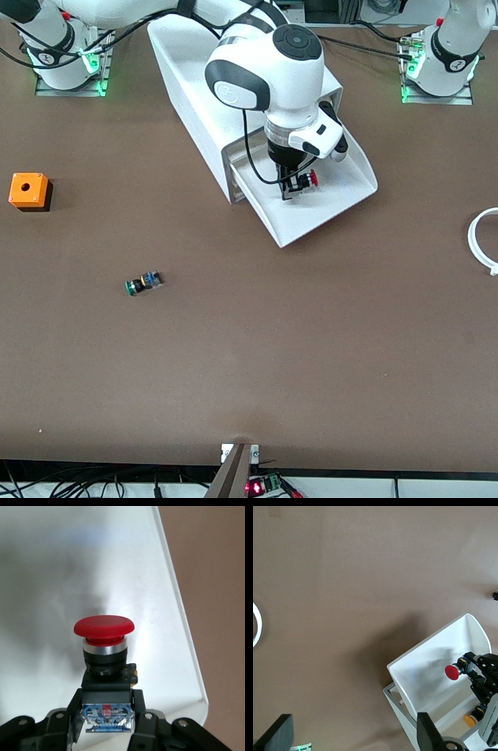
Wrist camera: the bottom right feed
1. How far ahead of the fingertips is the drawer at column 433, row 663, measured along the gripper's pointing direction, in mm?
Something like 373 mm.
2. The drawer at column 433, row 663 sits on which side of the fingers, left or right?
Right, I think.
